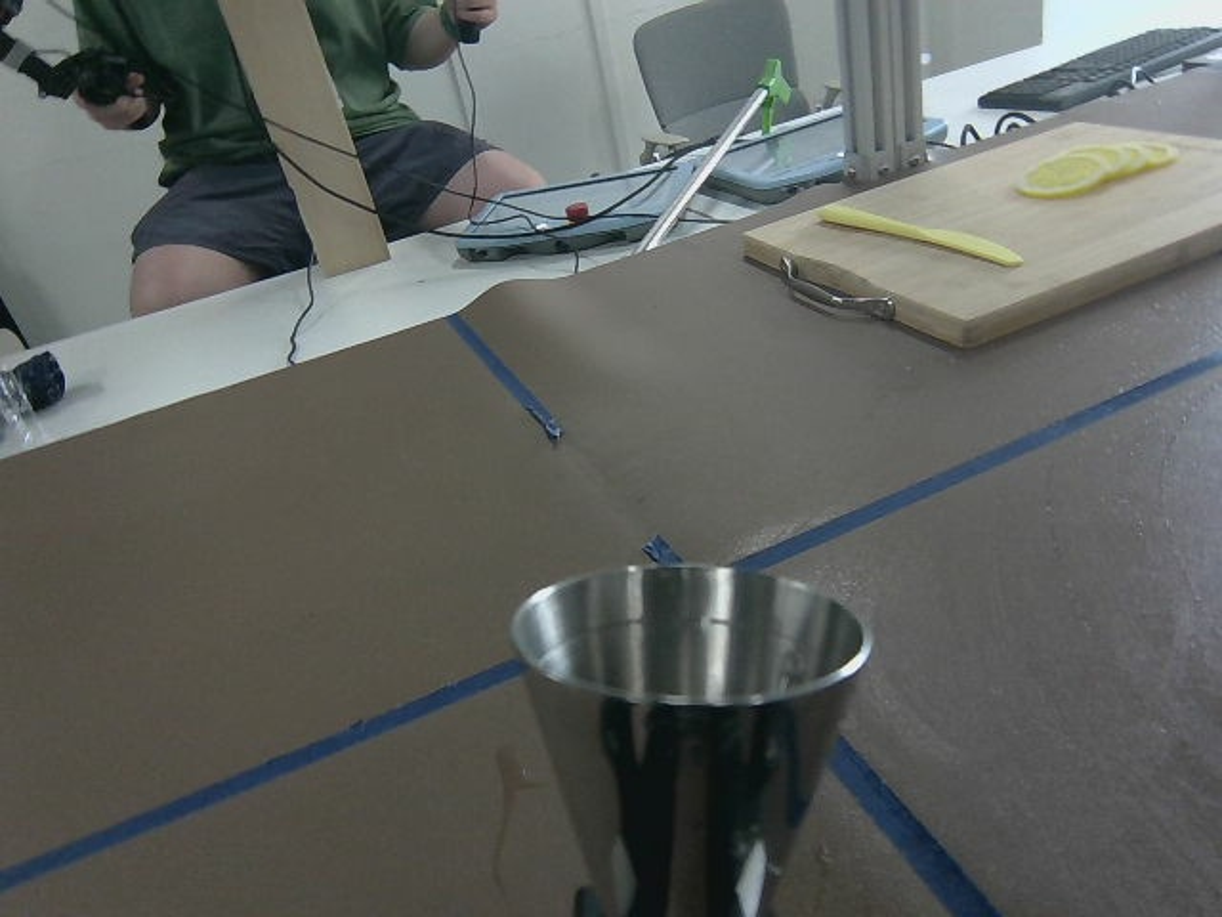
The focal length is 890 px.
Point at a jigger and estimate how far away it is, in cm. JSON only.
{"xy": [707, 725], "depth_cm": 15.5}
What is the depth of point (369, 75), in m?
1.563
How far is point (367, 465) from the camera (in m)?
0.496
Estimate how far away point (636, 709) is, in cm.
15.8
